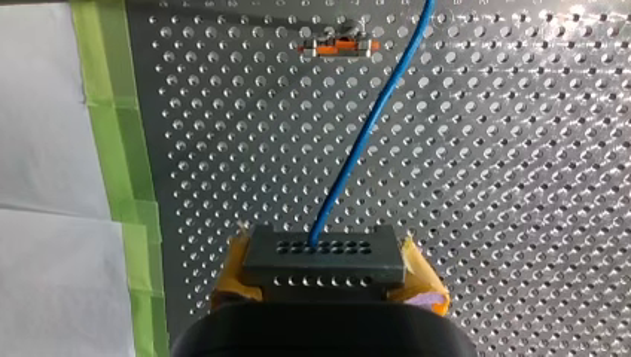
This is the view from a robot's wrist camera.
Depth check: is the clip seen at 338,49 in front of the perforated table seen at 523,185 from the camera's point of view?
A) No B) Yes
B

Who is nearer to the camera, the surface at 533,127 or the surface at 465,281?
A) the surface at 465,281 B) the surface at 533,127
B

For this image, determine the depth of the surface at 167,287.
A) 42 inches B) 19 inches
B

The surface at 212,109 is how far from the camera?
A) 16 inches B) 24 inches C) 54 inches D) 36 inches
A

